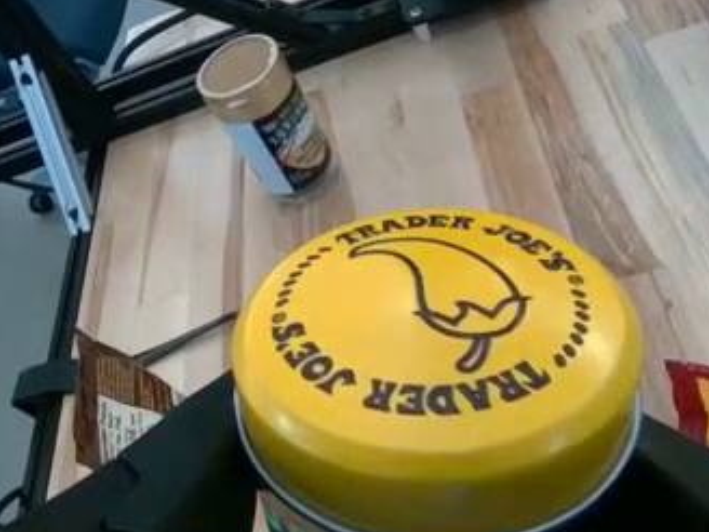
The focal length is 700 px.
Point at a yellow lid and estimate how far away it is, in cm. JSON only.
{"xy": [435, 349], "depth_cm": 7.5}
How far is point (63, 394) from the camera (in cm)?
49.8
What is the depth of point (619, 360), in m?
0.073
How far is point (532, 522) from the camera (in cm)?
7.1
